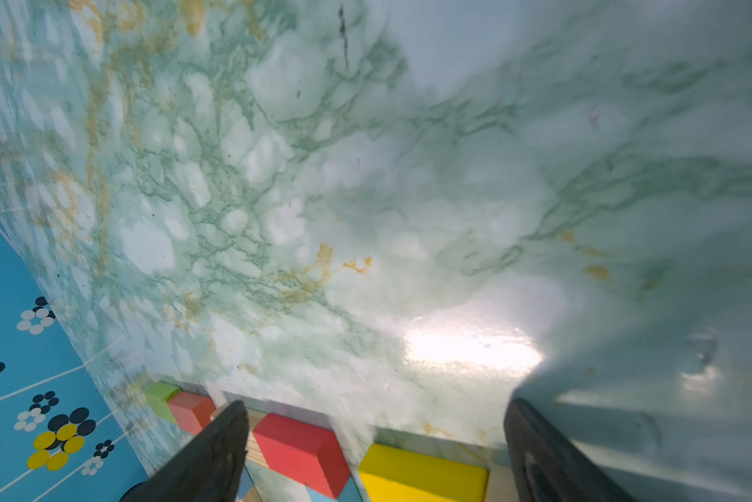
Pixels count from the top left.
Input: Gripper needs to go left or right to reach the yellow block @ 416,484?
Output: Right
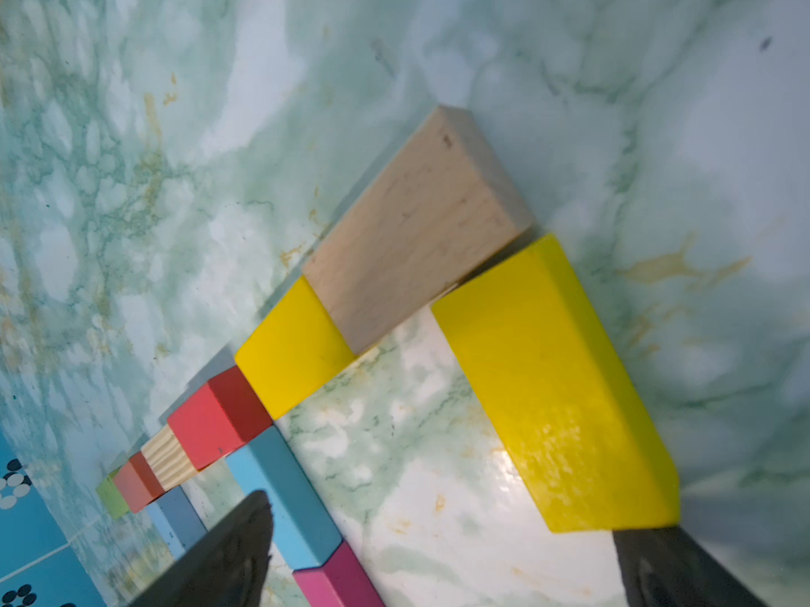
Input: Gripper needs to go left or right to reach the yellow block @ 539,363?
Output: Right
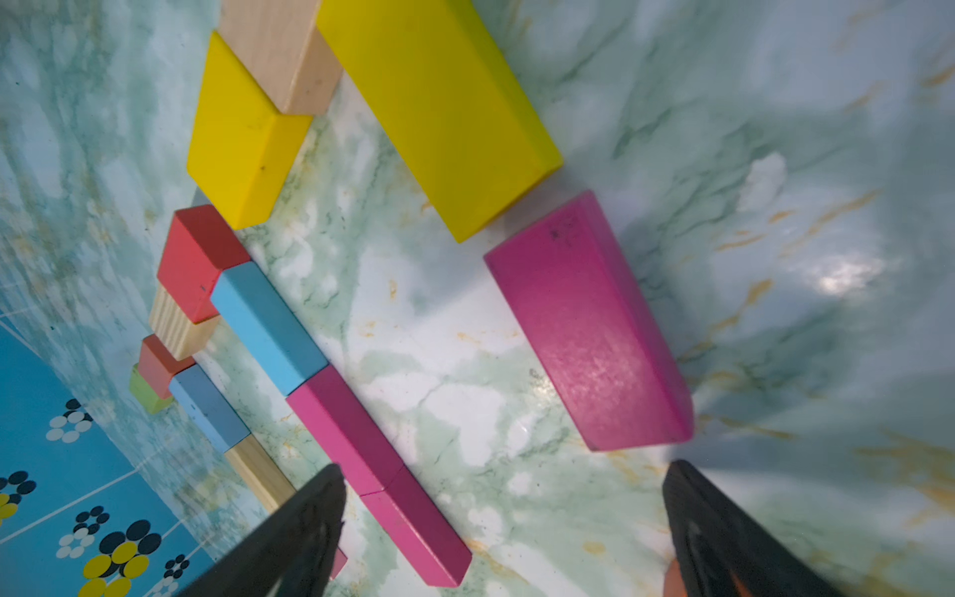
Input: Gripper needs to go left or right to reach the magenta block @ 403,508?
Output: Left
